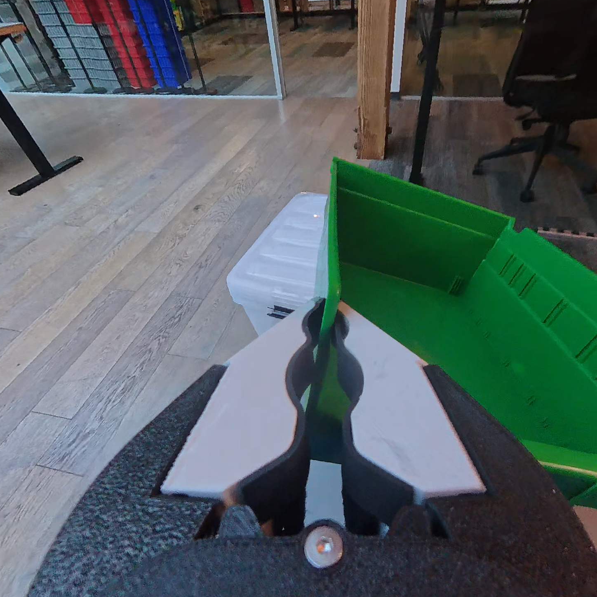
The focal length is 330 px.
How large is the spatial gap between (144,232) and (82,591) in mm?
2109

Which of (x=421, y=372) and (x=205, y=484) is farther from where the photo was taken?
(x=421, y=372)

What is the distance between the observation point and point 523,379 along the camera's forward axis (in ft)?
0.841

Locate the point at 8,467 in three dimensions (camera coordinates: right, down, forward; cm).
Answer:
(-86.3, 51.6, 104.2)

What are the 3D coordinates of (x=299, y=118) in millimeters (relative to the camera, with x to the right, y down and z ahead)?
(33, -1533, 3117)

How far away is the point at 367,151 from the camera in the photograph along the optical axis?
2319mm

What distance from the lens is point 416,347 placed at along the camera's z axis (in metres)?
0.277

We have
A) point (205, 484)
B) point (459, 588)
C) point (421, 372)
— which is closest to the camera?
point (459, 588)

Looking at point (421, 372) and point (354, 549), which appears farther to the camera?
point (421, 372)

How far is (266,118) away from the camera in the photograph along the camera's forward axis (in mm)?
3223

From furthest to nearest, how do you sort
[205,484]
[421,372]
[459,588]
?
[421,372], [205,484], [459,588]

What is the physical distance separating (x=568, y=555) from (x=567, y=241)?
195.2 cm

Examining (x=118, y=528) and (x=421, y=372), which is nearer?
(x=118, y=528)

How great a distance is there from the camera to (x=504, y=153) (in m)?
1.975

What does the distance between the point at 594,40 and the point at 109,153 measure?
3.128 m

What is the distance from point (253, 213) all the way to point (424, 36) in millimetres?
2637

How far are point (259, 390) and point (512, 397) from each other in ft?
0.817

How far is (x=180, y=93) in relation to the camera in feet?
13.160

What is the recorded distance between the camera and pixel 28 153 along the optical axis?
8.307 feet

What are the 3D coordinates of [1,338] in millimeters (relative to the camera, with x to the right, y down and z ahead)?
(-1184, 178, 1468)

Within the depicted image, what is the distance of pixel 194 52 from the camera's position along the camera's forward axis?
4196mm

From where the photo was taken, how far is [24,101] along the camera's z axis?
430.3cm

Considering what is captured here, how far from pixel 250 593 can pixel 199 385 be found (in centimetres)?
5.4
